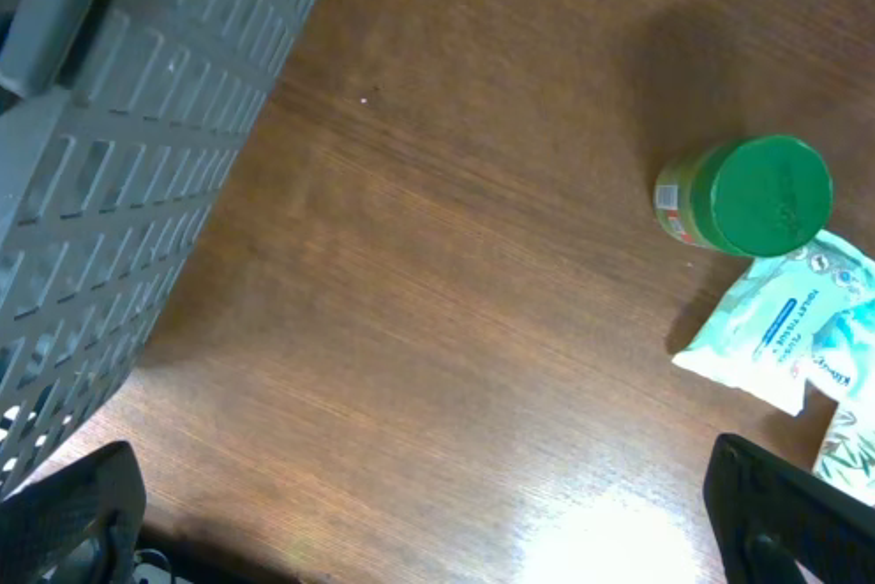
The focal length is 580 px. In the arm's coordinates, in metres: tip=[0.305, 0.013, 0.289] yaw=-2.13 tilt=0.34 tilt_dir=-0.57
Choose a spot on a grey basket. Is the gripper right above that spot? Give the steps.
Grey basket: pixel (80, 189)
Going straight down, the gripper lands at: (426, 268)
Error right in the image ≈ -0.107 m
Error up in the image ≈ 0.048 m
Image right, in the arm's axes = (cos(yaw), sin(yaw)) = (cos(-2.13), sin(-2.13)) = (-0.531, -0.848)
Image up, in the arm's axes = (-sin(yaw), cos(yaw)) = (0.848, -0.531)
Move = error right × image right + error up × image up = -0.107 × (-0.531, -0.848) + 0.048 × (0.848, -0.531) = (0.098, 0.065) m
New position = tip + move = (0.305, 0.013) + (0.098, 0.065) = (0.403, 0.078) m
Distance to move = √(0.098² + 0.065²) = 0.118 m
Lined up (within 0.02 m)? 0.118 ≥ 0.02, so no
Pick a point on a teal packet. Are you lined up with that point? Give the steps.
Teal packet: pixel (798, 286)
Going straight down, the gripper lands at: (426, 268)
Error right in the image ≈ 0.228 m
Error up in the image ≈ -0.005 m
Image right, in the arm's axes = (cos(yaw), sin(yaw)) = (cos(-2.13), sin(-2.13)) = (-0.531, -0.848)
Image up, in the arm's axes = (-sin(yaw), cos(yaw)) = (0.848, -0.531)
Move = error right × image right + error up × image up = 0.228 × (-0.531, -0.848) + (-0.005) × (0.848, -0.531) = (-0.125, -0.191) m
New position = tip + move = (0.305, 0.013) + (-0.125, -0.191) = (0.180, -0.178) m
Distance to move = √((-0.125)² + (-0.191)²) = 0.228 m
Lined up (within 0.02 m)? 0.228 ≥ 0.02, so no
